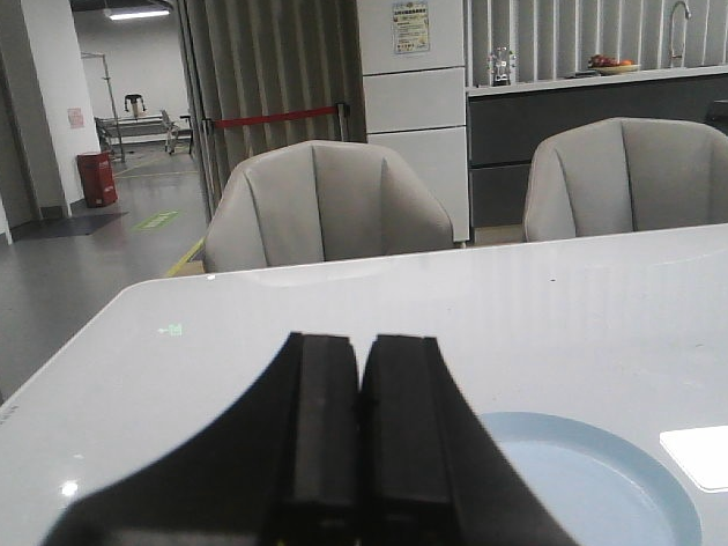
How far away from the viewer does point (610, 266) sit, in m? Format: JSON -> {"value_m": 0.788}
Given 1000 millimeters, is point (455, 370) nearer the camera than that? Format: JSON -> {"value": true}
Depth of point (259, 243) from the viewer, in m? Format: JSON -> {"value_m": 1.149}
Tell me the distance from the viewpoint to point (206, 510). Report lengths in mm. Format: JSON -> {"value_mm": 66}
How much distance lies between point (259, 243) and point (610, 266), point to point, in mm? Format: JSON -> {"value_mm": 662}
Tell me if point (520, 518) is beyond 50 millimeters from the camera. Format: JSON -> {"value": true}
